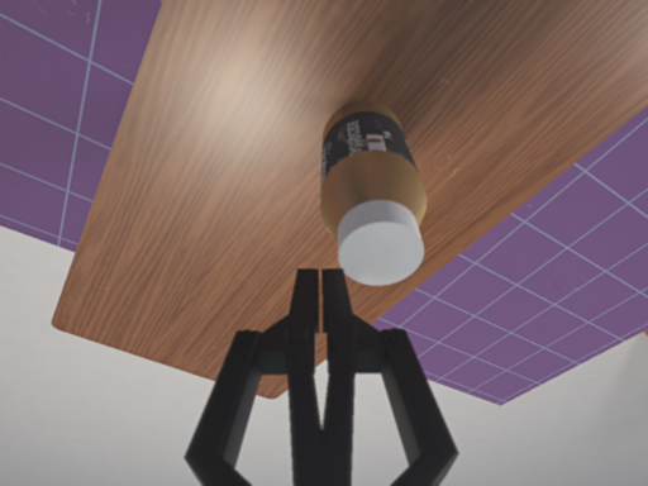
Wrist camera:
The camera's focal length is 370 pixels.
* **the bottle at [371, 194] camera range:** 5 inches
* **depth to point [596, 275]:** 11 inches
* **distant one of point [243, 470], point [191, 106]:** point [243, 470]
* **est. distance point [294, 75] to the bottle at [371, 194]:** 3 inches
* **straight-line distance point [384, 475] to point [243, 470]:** 35 inches
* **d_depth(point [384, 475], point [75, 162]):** 83 inches
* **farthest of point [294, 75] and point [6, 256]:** point [6, 256]
